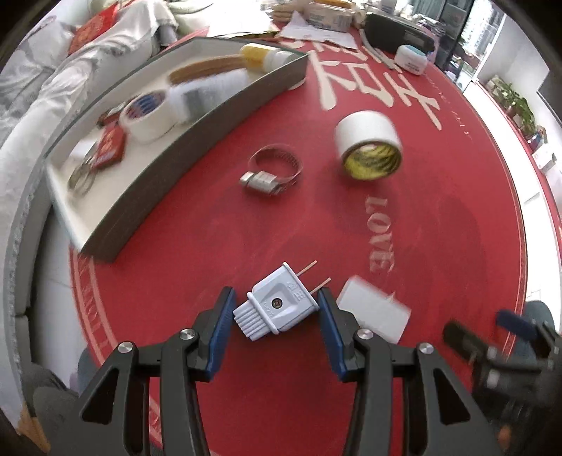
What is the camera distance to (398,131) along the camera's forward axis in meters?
0.182

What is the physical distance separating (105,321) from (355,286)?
0.585 ft

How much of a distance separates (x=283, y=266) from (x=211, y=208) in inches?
2.64

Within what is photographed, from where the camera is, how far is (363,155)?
14.4 cm

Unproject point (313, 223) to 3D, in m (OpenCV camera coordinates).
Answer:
(0.025, -0.011, 0.143)

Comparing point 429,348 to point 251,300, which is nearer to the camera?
point 429,348

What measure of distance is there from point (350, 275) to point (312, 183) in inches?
2.78

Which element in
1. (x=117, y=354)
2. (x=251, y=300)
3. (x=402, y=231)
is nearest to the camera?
(x=117, y=354)

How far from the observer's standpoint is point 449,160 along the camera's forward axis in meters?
0.175

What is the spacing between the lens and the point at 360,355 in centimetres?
6.9

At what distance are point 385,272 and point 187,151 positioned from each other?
16.4 cm

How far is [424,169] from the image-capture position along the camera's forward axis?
0.166 metres

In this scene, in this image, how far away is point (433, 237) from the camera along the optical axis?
0.468 feet

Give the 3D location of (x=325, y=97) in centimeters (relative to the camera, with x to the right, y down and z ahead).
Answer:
(5.4, -15.5, 19.4)

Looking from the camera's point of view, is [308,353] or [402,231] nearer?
[308,353]

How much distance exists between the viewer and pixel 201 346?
0.233ft

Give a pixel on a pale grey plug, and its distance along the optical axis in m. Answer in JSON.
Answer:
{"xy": [278, 303], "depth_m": 0.113}

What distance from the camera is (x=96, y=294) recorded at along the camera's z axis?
0.399 feet
